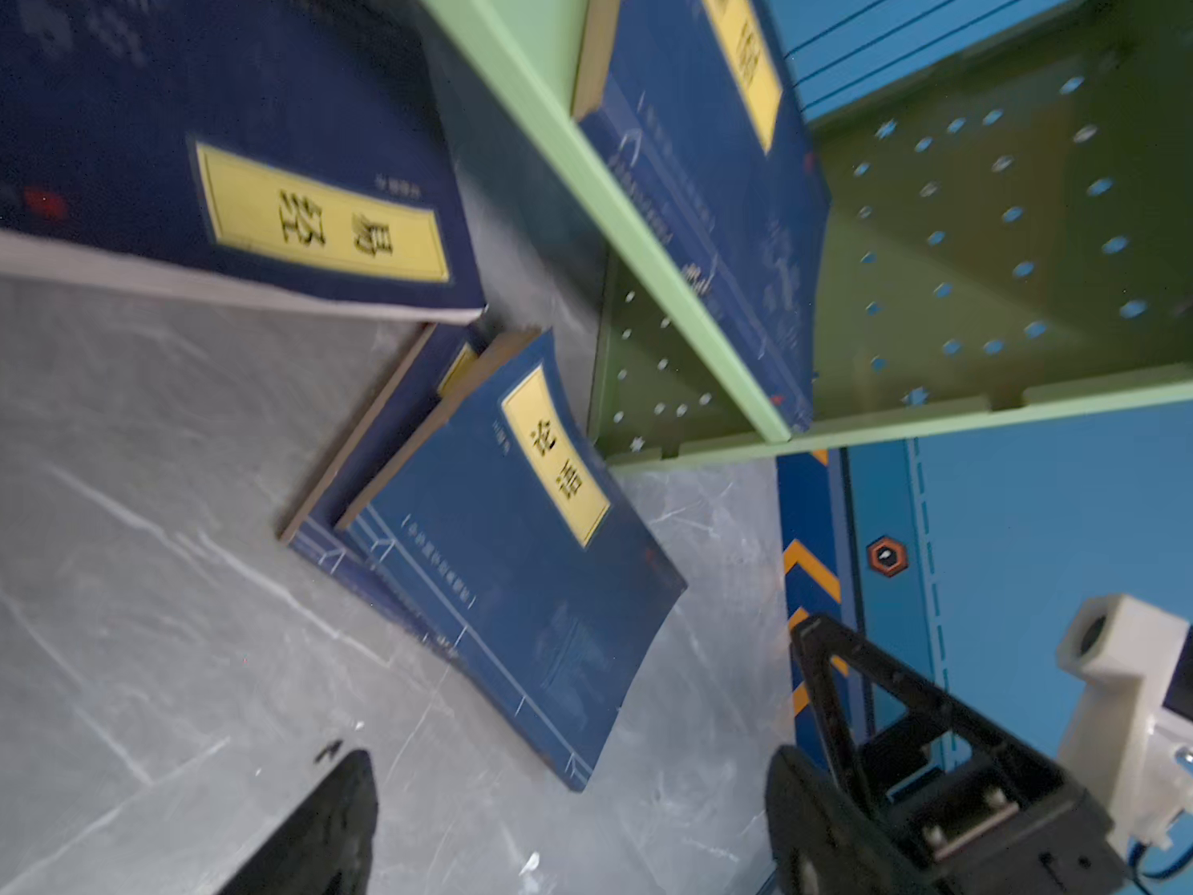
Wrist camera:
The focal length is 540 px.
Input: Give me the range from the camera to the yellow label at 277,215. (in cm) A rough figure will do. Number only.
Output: 19
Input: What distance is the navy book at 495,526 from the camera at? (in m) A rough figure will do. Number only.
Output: 0.25
